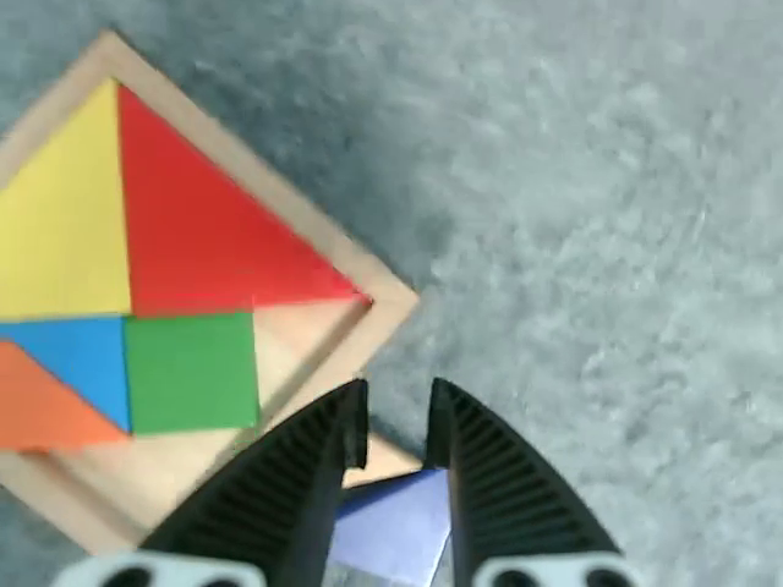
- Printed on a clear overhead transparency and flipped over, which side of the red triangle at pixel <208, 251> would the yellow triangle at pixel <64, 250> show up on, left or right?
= right
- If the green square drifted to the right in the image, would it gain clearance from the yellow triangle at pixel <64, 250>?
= yes
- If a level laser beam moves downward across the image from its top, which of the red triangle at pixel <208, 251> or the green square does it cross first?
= the red triangle
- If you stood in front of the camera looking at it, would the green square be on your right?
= yes
